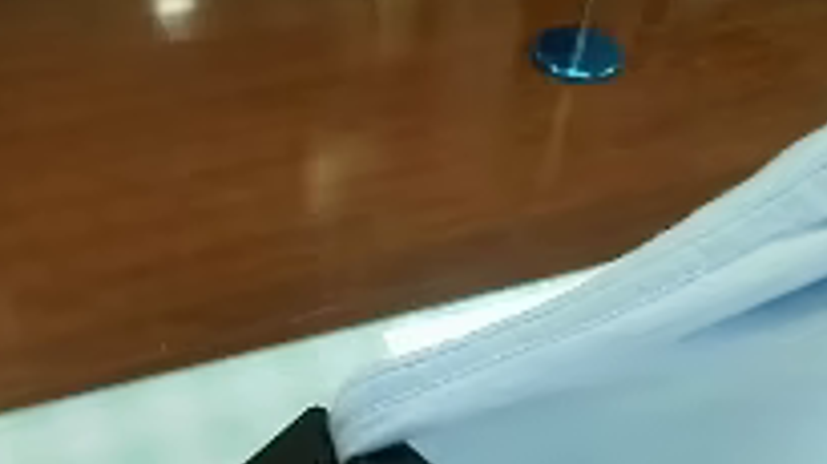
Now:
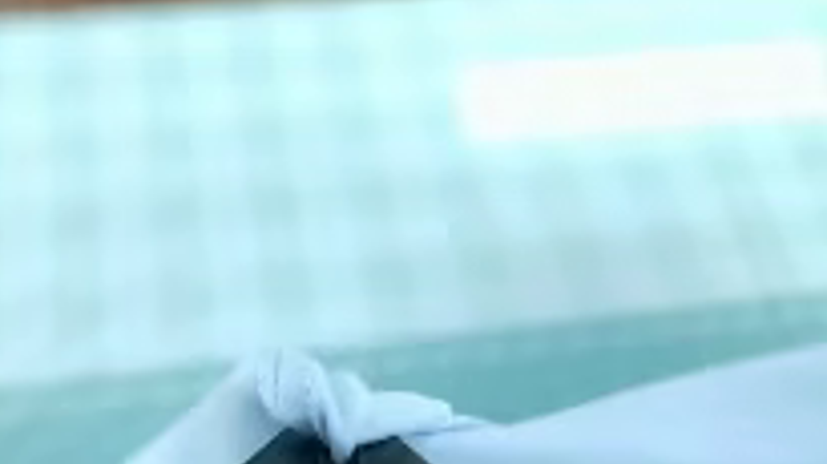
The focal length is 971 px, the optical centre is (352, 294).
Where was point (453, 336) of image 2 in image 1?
out of view
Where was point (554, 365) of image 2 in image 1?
out of view
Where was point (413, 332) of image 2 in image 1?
out of view
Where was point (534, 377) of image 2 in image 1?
out of view
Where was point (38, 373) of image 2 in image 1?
out of view
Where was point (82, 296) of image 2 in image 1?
out of view
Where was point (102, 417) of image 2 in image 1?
out of view
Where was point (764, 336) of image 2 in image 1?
out of view
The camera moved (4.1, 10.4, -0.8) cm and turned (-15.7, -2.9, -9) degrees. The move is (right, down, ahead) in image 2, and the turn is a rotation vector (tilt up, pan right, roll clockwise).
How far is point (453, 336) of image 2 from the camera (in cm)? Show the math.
In image 1: out of view, so can't triangulate
Estimated depth ≈ 71.8 cm
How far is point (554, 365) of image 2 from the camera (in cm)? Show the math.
In image 1: out of view, so can't triangulate
Estimated depth ≈ 71.3 cm
